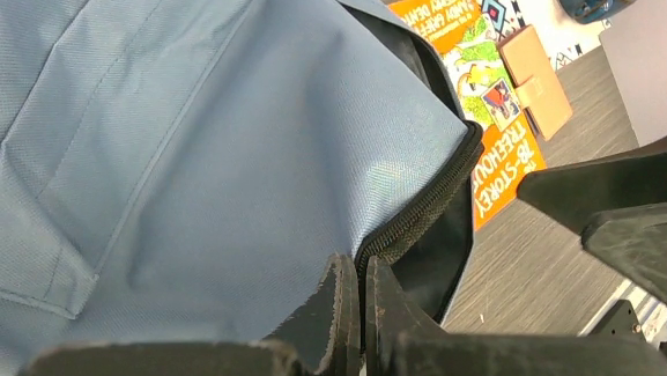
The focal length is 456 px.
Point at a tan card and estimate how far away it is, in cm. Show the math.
Position in the image: (534, 80)
Edge pixels: (513, 34), (557, 130)
Apparent size = √((557 − 513)² + (130 − 34)²) = 106 px
Physical size ≈ 10.7 cm
Depth = focal length × physical size ÷ apparent size = 456 × 10.7 ÷ 106 = 46.0 cm
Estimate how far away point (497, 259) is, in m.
0.43
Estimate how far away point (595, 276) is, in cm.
51.1
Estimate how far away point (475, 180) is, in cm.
39.3
